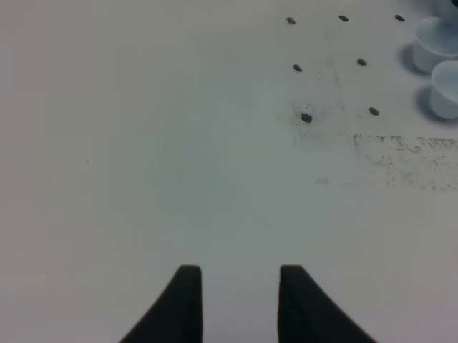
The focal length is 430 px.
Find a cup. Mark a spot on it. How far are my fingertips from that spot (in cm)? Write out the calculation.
Where the fingertips would meet: pixel (245, 279), depth ≈ 12.4 cm
Cup: pixel (444, 78), depth ≈ 44.0 cm
Ahead = object depth - fingertip depth = 44.0 - 12.4 = 31.6 cm
Right of the fingertips ≈ 20.9 cm
Down from the fingertips ≈ -12.7 cm
Distance = √(ahead² + right² + down²) = √(31.6² + 20.9² + (-12.7)²) = 40.0 cm
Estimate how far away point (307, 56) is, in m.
0.487
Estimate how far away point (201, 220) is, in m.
0.370
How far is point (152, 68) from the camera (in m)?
0.460
